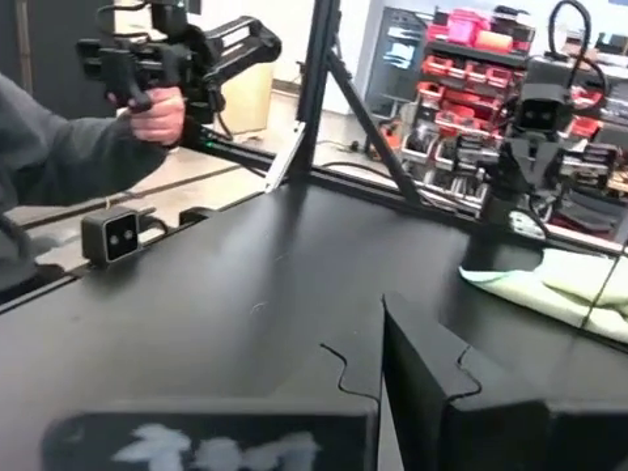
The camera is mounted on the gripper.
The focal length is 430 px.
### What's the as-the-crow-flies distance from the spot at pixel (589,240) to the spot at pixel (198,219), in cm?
Looks like 67.0 centimeters.

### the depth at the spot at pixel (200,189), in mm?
3199 millimeters.

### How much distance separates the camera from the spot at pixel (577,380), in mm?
That's 372 millimeters.

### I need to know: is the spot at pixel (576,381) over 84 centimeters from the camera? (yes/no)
No.

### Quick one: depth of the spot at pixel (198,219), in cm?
Roughly 56.1 centimeters from the viewpoint.

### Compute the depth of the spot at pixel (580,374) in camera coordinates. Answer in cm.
Around 38.1 centimeters.

